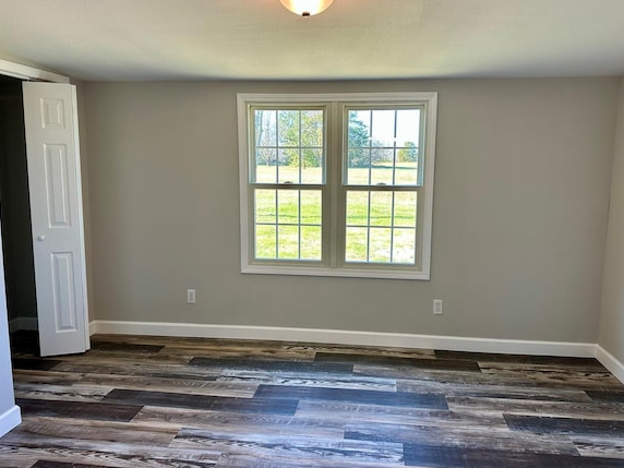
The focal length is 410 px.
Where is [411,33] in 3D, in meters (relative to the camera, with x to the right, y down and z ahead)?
(0.55, -1.09, 2.20)

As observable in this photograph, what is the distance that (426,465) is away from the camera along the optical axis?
2.06m

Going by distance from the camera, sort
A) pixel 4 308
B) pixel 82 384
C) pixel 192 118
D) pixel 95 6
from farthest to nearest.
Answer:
1. pixel 192 118
2. pixel 82 384
3. pixel 4 308
4. pixel 95 6

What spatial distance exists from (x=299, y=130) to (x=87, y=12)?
1786mm

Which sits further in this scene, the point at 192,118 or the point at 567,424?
the point at 192,118

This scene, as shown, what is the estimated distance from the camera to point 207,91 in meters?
3.47

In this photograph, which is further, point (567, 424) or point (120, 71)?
point (120, 71)

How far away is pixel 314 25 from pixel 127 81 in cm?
209

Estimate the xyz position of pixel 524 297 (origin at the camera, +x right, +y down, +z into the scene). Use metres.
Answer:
(1.76, 0.52, 3.32)

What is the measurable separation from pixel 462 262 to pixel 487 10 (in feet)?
6.63

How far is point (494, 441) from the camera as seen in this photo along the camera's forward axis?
7.37 ft

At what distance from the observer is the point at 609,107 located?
9.92 ft

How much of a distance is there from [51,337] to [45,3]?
2491mm

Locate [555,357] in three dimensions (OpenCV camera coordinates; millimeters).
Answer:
(2012, 1016, 3296)

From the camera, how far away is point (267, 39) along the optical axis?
7.82 ft

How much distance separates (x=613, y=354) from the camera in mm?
3024

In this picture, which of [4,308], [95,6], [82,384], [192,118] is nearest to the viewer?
[95,6]

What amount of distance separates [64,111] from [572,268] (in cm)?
413

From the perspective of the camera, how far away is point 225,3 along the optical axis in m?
1.89

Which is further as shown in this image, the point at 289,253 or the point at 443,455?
the point at 289,253

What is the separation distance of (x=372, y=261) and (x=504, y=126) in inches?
60.2

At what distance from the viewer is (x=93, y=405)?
2.65 meters

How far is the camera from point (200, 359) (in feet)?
10.9
